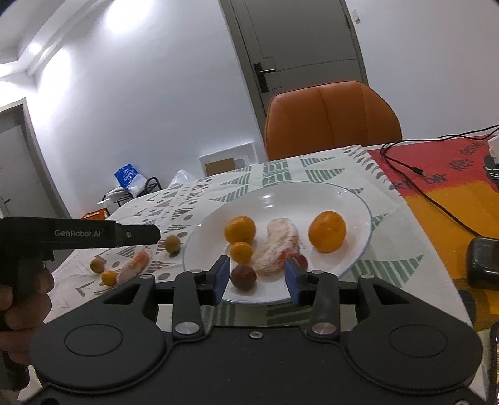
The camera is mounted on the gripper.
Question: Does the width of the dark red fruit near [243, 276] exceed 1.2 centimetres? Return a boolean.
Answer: true

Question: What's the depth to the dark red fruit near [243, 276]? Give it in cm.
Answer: 21.3

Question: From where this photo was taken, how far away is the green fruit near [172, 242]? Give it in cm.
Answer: 32.4

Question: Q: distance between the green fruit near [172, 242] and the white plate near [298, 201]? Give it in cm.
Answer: 19.1

